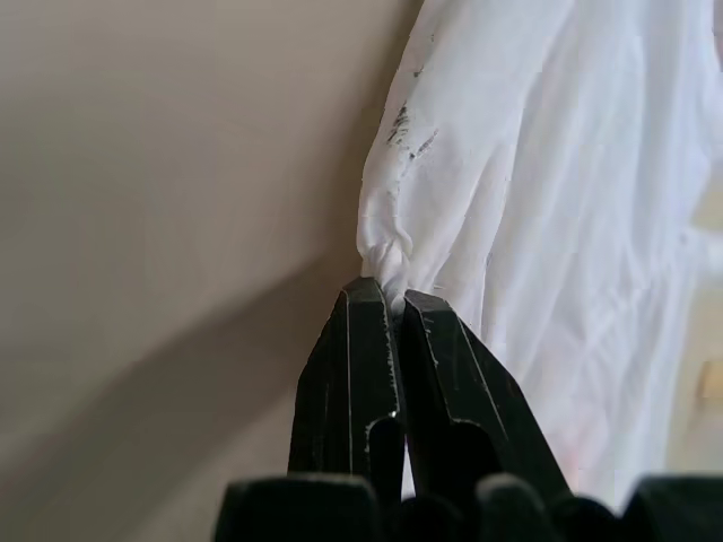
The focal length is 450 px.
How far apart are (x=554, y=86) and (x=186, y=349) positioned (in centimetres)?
13.8

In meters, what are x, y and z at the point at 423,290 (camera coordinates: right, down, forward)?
(0.017, 0.005, 0.110)

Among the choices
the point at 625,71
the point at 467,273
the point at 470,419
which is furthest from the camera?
the point at 625,71

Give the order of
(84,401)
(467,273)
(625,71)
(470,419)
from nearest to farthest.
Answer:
(470,419), (84,401), (467,273), (625,71)

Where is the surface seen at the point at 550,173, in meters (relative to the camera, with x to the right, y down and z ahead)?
(0.068, -0.033, 0.155)

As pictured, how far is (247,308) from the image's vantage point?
99 millimetres

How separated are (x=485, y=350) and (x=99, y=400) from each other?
2.85 inches

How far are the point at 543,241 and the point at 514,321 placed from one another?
0.104 feet

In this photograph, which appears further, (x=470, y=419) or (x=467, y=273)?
(x=467, y=273)

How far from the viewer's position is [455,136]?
0.348 ft

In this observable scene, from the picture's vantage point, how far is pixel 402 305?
88 millimetres

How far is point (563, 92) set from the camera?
150 mm

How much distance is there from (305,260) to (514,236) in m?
0.076

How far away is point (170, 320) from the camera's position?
0.089m

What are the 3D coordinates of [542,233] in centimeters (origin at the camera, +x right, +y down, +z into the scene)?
(6.6, -1.3, 15.8)

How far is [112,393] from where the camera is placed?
86 millimetres

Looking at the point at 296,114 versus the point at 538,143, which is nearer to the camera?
the point at 296,114

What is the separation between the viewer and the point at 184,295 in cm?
9.0

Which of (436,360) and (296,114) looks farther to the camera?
(296,114)

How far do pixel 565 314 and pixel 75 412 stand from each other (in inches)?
6.36

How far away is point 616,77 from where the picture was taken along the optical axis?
17.0 centimetres

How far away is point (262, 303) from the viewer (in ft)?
0.331

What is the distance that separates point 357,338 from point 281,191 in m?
0.043
